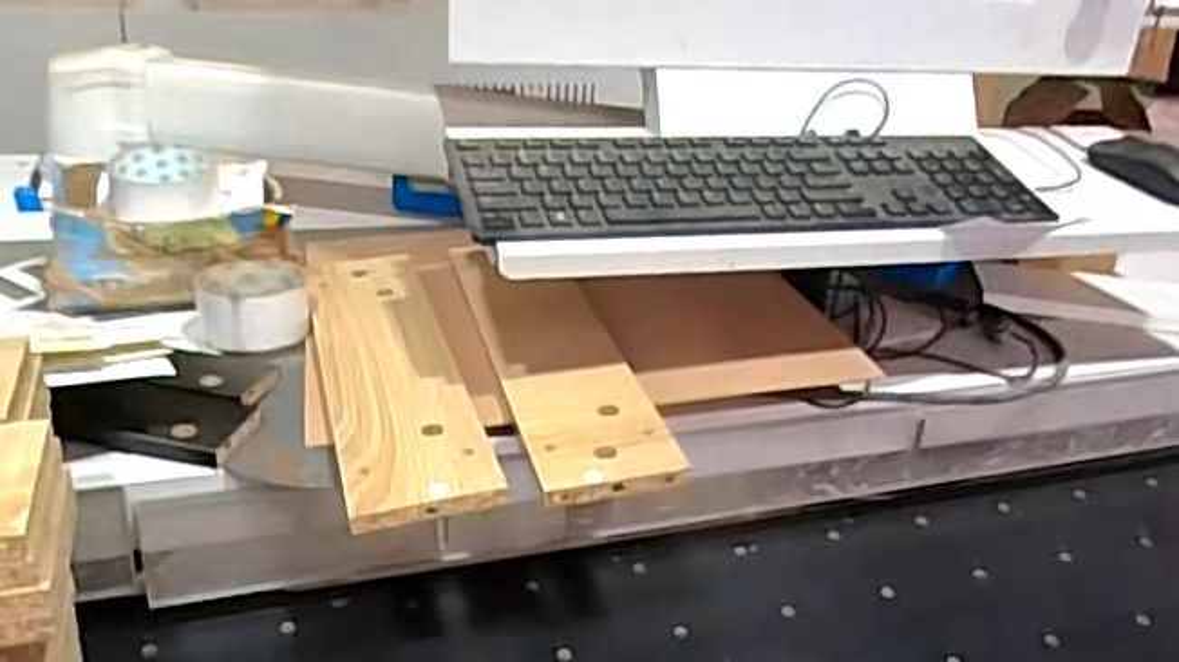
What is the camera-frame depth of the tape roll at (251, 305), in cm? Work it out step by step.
Edges: (195, 305), (310, 305)
True size across the view ≈ 8.8 cm
Apparent size = 310 - 195 = 115 px
Focal length ≈ 1040 px
Depth = focal length × true size / apparent size = 1040 × 8.8 / 115 = 79.6 cm
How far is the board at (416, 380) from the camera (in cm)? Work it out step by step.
Edges: (375, 258), (431, 519)
True size across the view ≈ 19.2 cm
Apparent size = √((431 - 375)² + (519 - 258)²) = 267 px
Depth = focal length × true size / apparent size = 1040 × 19.2 / 267 = 74.8 cm
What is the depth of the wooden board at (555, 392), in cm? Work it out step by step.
Edges: (477, 247), (582, 504)
True size across the view ≈ 20.5 cm
Apparent size = √((582 - 477)² + (504 - 247)²) = 278 px
Depth = focal length × true size / apparent size = 1040 × 20.5 / 278 = 76.7 cm
